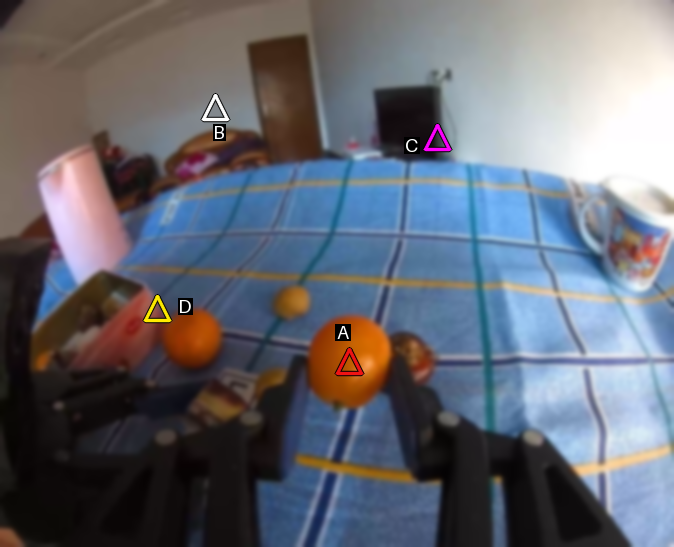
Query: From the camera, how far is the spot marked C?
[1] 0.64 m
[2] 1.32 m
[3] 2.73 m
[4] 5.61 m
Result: [2]
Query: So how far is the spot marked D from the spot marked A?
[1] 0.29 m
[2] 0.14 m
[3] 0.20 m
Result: [3]
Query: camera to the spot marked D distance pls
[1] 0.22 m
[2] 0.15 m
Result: [1]
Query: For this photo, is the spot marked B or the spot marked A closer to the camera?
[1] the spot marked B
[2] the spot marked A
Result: [2]
